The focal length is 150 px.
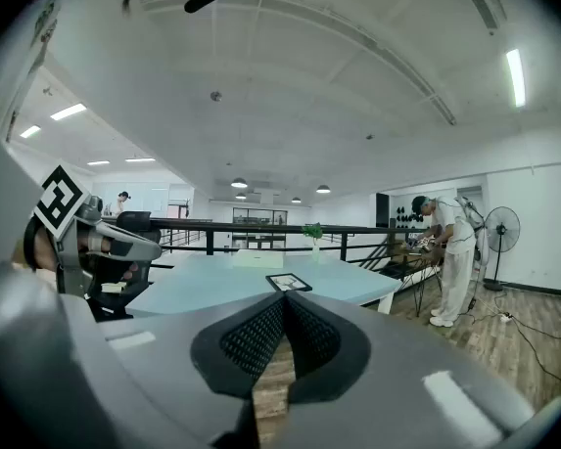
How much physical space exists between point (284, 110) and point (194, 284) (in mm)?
3445

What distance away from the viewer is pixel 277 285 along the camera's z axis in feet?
2.120

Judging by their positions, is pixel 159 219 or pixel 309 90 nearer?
pixel 159 219

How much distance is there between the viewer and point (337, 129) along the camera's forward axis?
3.178m

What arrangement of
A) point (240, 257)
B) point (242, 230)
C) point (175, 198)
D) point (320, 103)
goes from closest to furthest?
point (240, 257) → point (242, 230) → point (320, 103) → point (175, 198)

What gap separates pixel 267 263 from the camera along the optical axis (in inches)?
36.08

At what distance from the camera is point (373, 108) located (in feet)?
7.513

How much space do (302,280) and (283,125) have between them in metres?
3.638

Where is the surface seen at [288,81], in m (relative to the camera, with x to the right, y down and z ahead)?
(0.112, -2.494, 1.956)

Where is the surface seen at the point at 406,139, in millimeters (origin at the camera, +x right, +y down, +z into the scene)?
(3411, -2298, 2882)

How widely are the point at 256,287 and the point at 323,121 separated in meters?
3.752

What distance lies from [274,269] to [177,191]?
573.7 centimetres

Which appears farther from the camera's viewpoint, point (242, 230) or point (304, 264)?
point (242, 230)

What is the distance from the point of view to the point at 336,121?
291.9 centimetres

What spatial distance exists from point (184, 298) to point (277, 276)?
0.445m

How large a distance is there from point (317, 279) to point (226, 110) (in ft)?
11.342

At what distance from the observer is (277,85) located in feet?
6.705

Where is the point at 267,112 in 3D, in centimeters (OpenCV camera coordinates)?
(-29.5, -242.3, 271.4)

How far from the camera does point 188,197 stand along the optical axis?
16.517 ft

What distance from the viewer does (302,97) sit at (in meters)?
2.313

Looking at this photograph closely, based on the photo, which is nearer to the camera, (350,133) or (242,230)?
(242,230)

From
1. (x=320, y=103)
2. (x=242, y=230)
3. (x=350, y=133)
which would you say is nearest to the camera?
(x=242, y=230)

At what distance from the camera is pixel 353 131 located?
3.143 m
